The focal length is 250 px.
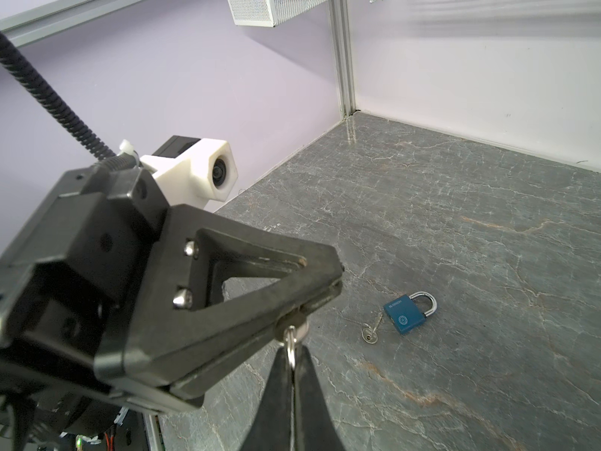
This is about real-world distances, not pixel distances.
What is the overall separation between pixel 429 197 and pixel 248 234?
43.4 centimetres

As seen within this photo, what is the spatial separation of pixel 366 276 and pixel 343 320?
0.239 ft

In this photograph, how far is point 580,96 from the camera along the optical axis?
40.4 cm

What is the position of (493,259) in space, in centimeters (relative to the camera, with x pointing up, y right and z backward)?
(-4.4, 26.6, -36.2)

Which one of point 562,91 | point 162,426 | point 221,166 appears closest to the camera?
point 221,166

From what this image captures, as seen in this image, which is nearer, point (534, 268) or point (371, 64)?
point (534, 268)

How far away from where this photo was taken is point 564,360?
277 mm

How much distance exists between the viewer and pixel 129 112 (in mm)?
456

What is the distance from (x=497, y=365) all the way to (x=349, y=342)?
15.7 centimetres

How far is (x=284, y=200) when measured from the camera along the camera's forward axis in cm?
55.7

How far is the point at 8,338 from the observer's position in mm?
58

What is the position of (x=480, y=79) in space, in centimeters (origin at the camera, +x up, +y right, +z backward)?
(26.4, 34.5, -49.3)

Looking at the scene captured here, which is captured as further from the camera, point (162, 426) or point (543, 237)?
point (543, 237)

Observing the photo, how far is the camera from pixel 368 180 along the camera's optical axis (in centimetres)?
53.1

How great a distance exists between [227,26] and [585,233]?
67.3cm

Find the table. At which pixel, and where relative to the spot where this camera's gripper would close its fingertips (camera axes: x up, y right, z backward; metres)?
(511, 254), offset (0.011, 0.294, -0.266)

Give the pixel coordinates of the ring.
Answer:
(290, 346)

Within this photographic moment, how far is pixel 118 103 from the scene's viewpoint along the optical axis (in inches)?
17.37

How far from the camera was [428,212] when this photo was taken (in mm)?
442
